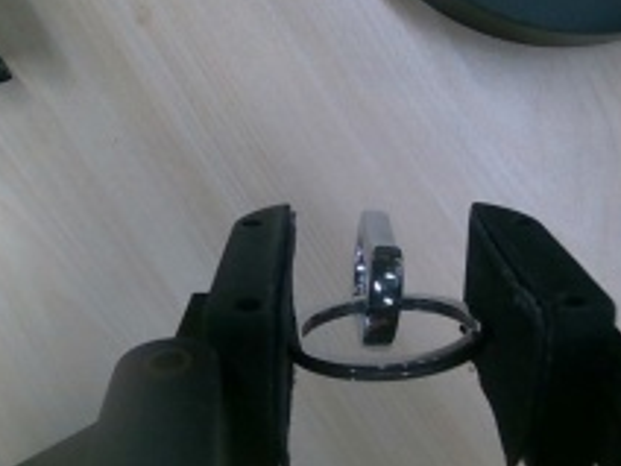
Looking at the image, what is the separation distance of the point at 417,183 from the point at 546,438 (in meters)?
0.139

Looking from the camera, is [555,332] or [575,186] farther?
[575,186]

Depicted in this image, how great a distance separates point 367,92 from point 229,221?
0.063 meters

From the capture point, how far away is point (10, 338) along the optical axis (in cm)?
22.4

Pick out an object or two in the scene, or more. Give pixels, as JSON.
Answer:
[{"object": "thin dark key ring", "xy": [341, 361]}]

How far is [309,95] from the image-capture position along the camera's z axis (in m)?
0.208

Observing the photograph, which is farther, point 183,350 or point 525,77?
point 525,77

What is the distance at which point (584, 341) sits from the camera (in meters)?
0.074

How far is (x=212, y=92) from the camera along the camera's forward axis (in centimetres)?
21.0

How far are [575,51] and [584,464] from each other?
0.525 ft

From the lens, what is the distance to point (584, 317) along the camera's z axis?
0.073 meters

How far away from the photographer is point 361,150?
210mm

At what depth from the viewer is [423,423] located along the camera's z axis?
0.223m

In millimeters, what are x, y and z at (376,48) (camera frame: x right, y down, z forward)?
(22, -60, 205)

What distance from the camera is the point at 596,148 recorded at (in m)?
0.207

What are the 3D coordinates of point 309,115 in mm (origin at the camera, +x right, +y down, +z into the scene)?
(0, -39, 209)

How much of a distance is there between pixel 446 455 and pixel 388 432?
0.022 m
